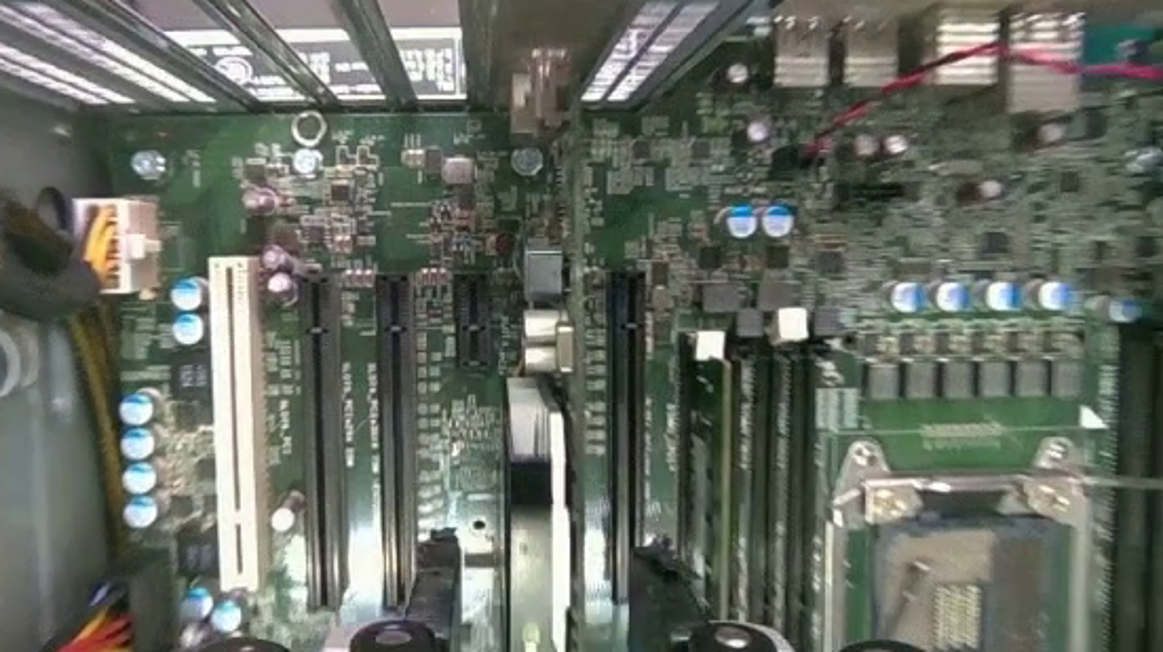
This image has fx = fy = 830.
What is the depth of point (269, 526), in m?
0.223
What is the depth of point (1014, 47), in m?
0.195
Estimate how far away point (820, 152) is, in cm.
21.1
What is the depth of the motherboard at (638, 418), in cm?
22.7
